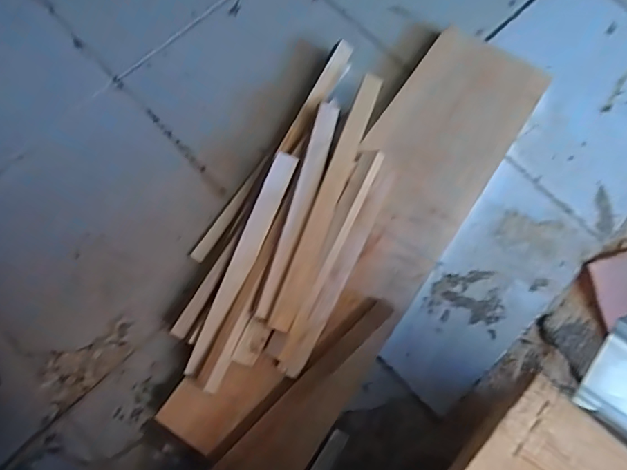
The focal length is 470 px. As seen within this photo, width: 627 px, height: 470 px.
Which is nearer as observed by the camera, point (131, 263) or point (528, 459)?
point (528, 459)

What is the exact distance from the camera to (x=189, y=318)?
1.693 ft

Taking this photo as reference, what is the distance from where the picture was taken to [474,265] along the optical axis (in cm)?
56.7

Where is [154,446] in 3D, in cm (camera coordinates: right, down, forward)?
(-17.3, 23.0, 51.4)

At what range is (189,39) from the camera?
665mm

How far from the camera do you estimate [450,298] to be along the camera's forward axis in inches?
21.89

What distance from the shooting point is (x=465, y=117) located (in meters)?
0.58

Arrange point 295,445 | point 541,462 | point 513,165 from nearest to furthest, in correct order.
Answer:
point 541,462
point 295,445
point 513,165

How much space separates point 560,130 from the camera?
611 mm

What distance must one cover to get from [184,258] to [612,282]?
0.50 m

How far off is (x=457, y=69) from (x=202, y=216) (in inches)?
14.54

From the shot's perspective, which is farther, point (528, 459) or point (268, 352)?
point (268, 352)

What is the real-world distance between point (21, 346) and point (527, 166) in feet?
2.12

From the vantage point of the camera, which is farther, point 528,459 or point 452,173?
point 452,173

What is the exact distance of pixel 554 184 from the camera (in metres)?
0.59

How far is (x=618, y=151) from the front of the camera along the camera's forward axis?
605 mm

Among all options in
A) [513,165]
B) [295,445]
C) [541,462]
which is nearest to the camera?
[541,462]

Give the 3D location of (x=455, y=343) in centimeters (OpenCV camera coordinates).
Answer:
(16.3, 12.5, 54.4)

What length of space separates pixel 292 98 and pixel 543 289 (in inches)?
15.66

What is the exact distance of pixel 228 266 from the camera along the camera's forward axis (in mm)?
519

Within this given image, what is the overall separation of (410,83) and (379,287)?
0.27 meters

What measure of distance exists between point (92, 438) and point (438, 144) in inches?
20.53

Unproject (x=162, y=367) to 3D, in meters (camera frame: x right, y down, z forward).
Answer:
(-0.171, 0.151, 0.538)
